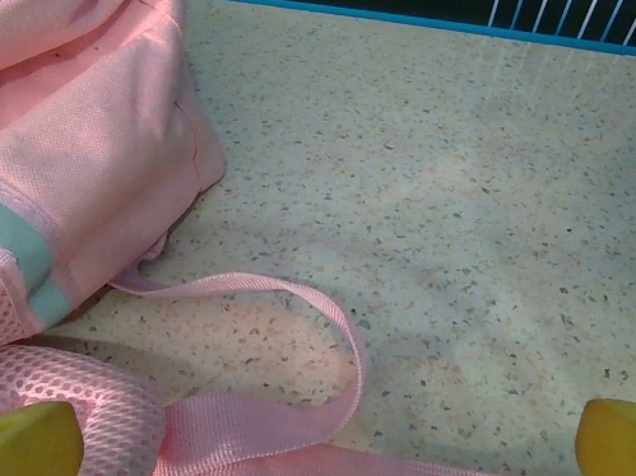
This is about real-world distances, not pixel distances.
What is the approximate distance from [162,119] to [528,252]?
0.552 ft

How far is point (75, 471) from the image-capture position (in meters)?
0.09

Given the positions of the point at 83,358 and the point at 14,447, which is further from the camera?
the point at 83,358

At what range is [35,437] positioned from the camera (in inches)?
3.18

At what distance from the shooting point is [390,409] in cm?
17.5

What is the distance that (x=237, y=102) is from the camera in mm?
303

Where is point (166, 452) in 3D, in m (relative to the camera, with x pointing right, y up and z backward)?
(-0.044, -0.063, -0.144)

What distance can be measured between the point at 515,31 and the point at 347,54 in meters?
0.15

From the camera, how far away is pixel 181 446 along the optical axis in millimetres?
146

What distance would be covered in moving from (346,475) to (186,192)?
0.431ft

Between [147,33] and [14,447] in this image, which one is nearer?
[14,447]

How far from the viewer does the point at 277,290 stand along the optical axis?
0.21 meters

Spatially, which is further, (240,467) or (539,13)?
(539,13)

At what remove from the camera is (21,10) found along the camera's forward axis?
0.15 metres

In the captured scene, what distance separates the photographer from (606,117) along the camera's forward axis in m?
0.31

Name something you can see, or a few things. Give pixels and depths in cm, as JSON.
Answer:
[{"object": "loose pink strap", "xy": [332, 442], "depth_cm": 16.6}]

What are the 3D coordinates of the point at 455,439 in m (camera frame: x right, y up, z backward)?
(0.047, -0.069, -0.168)

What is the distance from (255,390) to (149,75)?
115 millimetres
